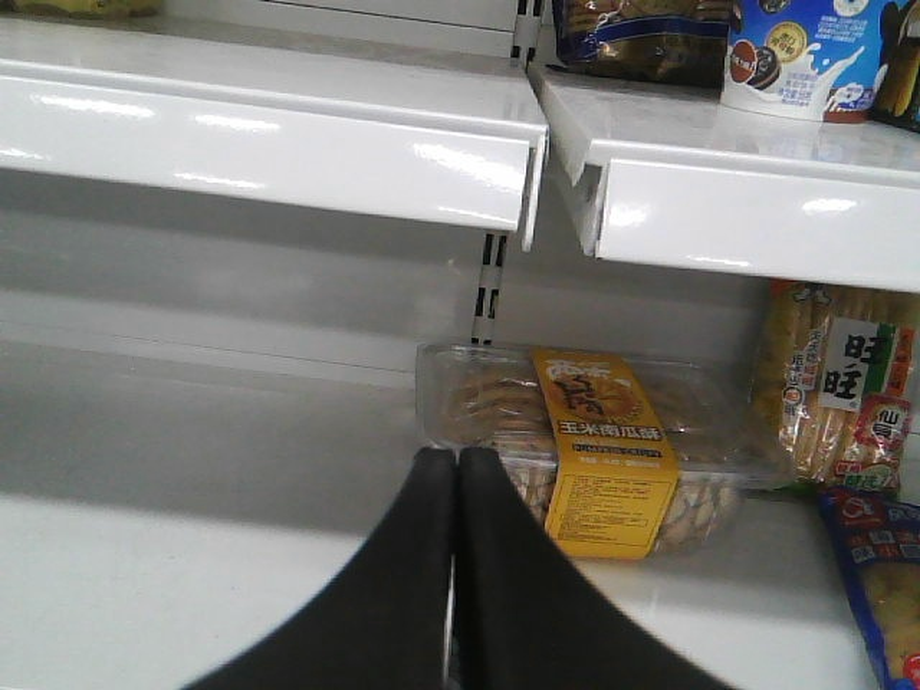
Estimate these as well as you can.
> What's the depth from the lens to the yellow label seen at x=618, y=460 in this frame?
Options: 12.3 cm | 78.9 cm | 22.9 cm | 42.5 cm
42.5 cm
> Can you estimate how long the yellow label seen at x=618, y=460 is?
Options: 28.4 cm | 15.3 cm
15.3 cm
